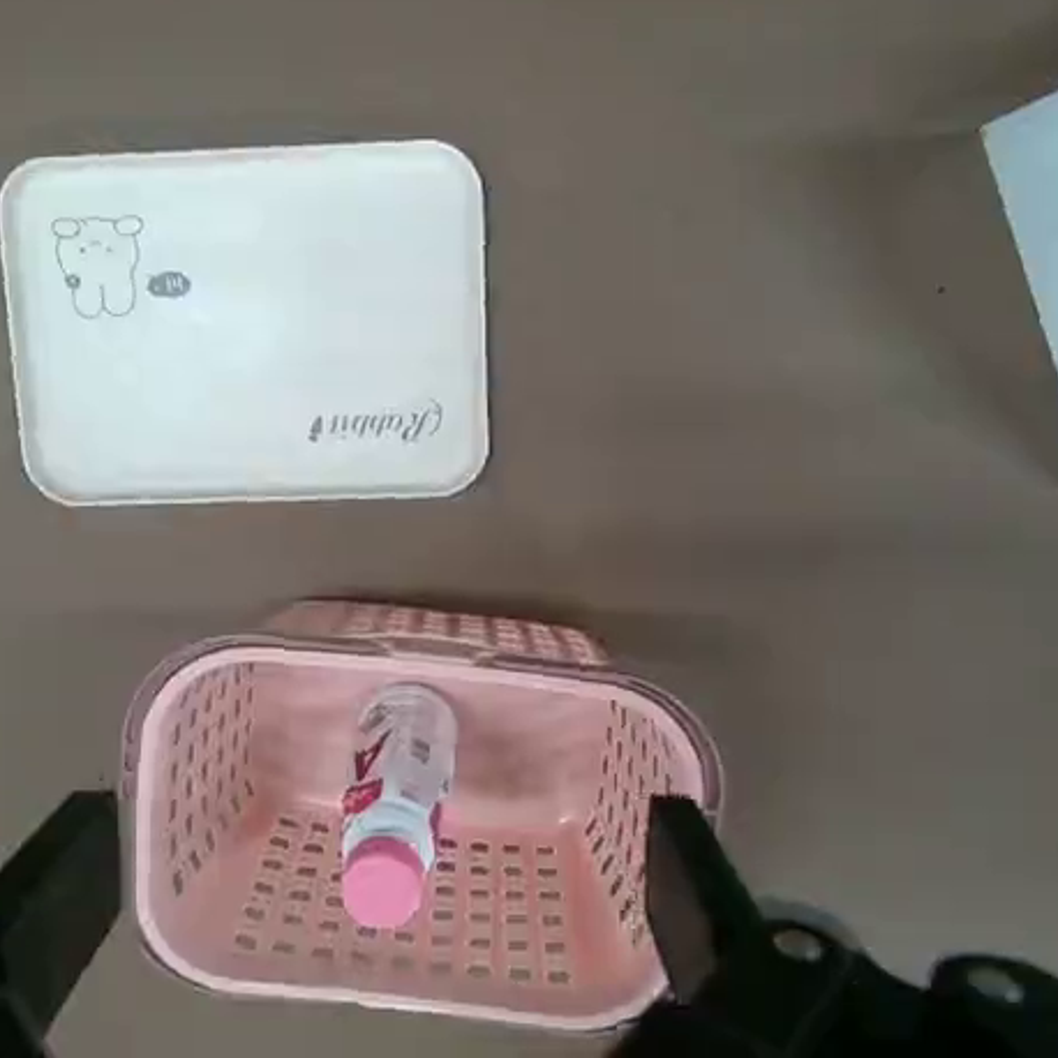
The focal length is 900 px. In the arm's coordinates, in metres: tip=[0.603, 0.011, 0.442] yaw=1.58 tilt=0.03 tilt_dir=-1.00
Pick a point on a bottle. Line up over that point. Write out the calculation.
Bottle: at (398, 791)
Where the gripper would land: (453, 496)
Error right in the image ≈ -0.024 m
Error up in the image ≈ -0.134 m
Image right, in the arm's axes = (cos(yaw), sin(yaw)) = (cos(1.58), sin(1.58)) = (-0.009, 1.000)
Image up, in the arm's axes = (-sin(yaw), cos(yaw)) = (-1.000, -0.009)
Move = error right × image right + error up × image up = -0.024 × (-0.009, 1.000) + (-0.134) × (-1.000, -0.009) = (0.134, -0.023) m
Target = tip + move = (0.603, 0.011) + (0.134, -0.023) = (0.737, -0.012) m
Distance to move = √(0.134² + (-0.023)²) = 0.136 m
Already lined up (within 0.02 m)? 0.136 ≥ 0.02, so no
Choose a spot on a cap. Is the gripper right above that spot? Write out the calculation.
Cap: at (382, 878)
Where the gripper would land: (453, 496)
Error right in the image ≈ -0.028 m
Error up in the image ≈ -0.155 m
Image right, in the arm's axes = (cos(yaw), sin(yaw)) = (cos(1.58), sin(1.58)) = (-0.009, 1.000)
Image up, in the arm's axes = (-sin(yaw), cos(yaw)) = (-1.000, -0.009)
Move = error right × image right + error up × image up = -0.028 × (-0.009, 1.000) + (-0.155) × (-1.000, -0.009) = (0.155, -0.027) m
Target = tip + move = (0.603, 0.011) + (0.155, -0.027) = (0.758, -0.016) m
Distance to move = √(0.155² + (-0.027)²) = 0.157 m
Lined up (within 0.02 m)? 0.157 ≥ 0.02, so no
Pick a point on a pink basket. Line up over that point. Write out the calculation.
Pink basket: at (527, 932)
Where the gripper would land: (453, 496)
Error right in the image ≈ 0.047 m
Error up in the image ≈ -0.247 m
Image right, in the arm's axes = (cos(yaw), sin(yaw)) = (cos(1.58), sin(1.58)) = (-0.009, 1.000)
Image up, in the arm's axes = (-sin(yaw), cos(yaw)) = (-1.000, -0.009)
Move = error right × image right + error up × image up = 0.047 × (-0.009, 1.000) + (-0.247) × (-1.000, -0.009) = (0.247, 0.049) m
Target = tip + move = (0.603, 0.011) + (0.247, 0.049) = (0.850, 0.060) m
Distance to move = √(0.247² + 0.049²) = 0.252 m
Already lined up (within 0.02 m)? 0.252 ≥ 0.02, so no
